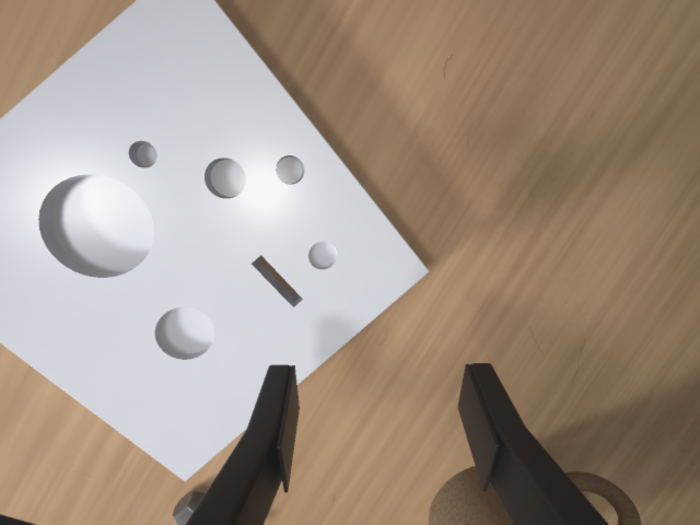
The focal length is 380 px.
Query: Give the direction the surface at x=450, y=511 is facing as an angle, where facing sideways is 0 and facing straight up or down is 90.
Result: Approximately 4 degrees.
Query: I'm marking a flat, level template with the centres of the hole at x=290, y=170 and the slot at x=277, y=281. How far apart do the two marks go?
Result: Approximately 49 mm.
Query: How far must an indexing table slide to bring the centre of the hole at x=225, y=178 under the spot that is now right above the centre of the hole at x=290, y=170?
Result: Approximately 27 mm.
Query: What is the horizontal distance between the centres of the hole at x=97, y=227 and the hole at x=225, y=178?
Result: Approximately 54 mm.
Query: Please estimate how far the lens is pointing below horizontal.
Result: Approximately 74 degrees.
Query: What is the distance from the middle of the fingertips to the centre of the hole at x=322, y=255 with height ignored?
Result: Approximately 43 mm.
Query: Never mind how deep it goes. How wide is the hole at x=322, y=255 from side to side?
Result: Approximately 13 mm.
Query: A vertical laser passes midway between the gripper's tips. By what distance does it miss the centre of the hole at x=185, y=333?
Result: Approximately 77 mm.
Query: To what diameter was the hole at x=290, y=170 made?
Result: Approximately 12 mm.
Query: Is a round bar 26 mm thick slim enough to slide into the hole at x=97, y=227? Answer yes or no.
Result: Yes.
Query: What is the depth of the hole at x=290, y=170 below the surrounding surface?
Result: Approximately 17 mm.
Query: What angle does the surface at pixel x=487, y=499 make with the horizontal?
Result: Approximately 86 degrees.
